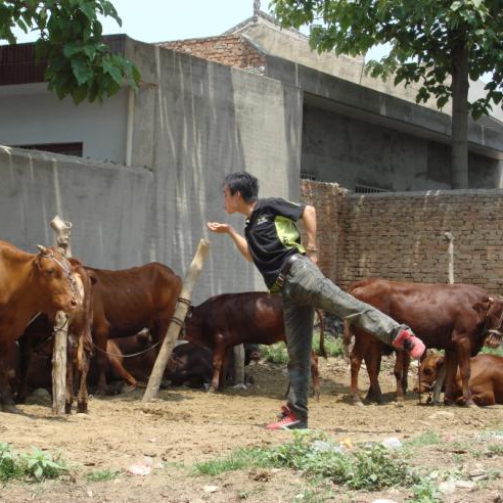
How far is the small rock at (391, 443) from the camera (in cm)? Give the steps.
Edge pixels: (381, 443), (402, 444)
Actual size ~ 14.3 cm
Size in pixels = sqrt((402 - 381)**2 + (444 - 443)**2) = 21 px
Focal length ~ 990 px
Depth = focal length * actual size / size in pixels = 990 * 14.3 / 21 = 674.1 cm
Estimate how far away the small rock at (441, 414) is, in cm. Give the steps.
Edge pixels: (429, 415), (454, 416)
Actual size ~ 26.7 cm
Size in pixels = sqrt((454 - 429)**2 + (416 - 415)**2) = 25 px
Depth = focal length * actual size / size in pixels = 990 * 26.7 / 25 = 1057.3 cm
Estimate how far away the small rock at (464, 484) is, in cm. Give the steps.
Edge pixels: (454, 483), (475, 486)
Actual size ~ 11.4 cm
Size in pixels = sqrt((475 - 454)**2 + (486 - 483)**2) = 21 px
Depth = focal length * actual size / size in pixels = 990 * 11.4 / 21 = 537.4 cm
